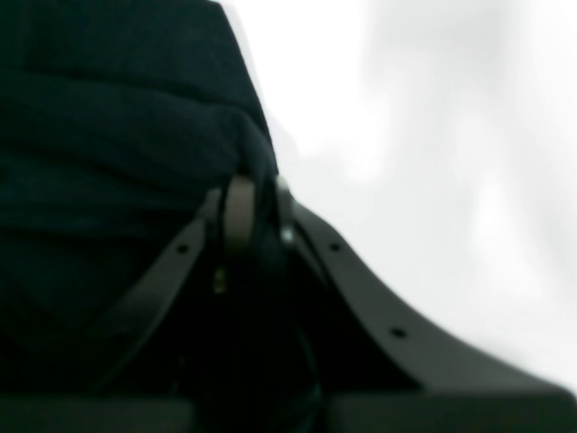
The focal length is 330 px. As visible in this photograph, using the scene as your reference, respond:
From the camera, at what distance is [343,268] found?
0.250 feet

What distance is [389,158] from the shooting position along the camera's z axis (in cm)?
14.0

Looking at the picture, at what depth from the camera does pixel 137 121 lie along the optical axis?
0.422 feet

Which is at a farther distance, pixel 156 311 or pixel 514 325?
pixel 514 325

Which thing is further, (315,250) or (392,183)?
(392,183)

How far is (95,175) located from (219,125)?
5.7cm

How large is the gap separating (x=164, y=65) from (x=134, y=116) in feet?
0.08

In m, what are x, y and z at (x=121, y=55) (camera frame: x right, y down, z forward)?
(-0.068, -0.066, 0.129)

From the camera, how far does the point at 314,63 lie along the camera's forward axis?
14.2 cm

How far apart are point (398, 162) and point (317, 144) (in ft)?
0.11

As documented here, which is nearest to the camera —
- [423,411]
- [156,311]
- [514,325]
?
[423,411]

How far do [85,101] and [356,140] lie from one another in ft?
0.37

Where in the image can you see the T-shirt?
(54, 150)

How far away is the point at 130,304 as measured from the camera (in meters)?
0.06

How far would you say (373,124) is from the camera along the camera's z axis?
0.14 metres

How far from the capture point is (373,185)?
14.0 centimetres

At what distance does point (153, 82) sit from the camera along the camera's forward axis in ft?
0.43

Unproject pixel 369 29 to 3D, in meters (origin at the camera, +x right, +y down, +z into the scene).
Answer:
(0.033, -0.077, 0.138)
